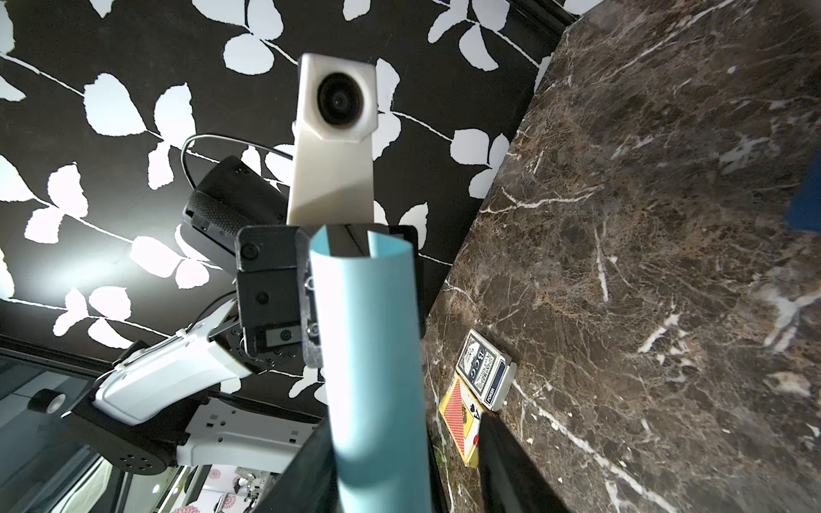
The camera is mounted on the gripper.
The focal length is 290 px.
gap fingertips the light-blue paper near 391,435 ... 1.2 inches
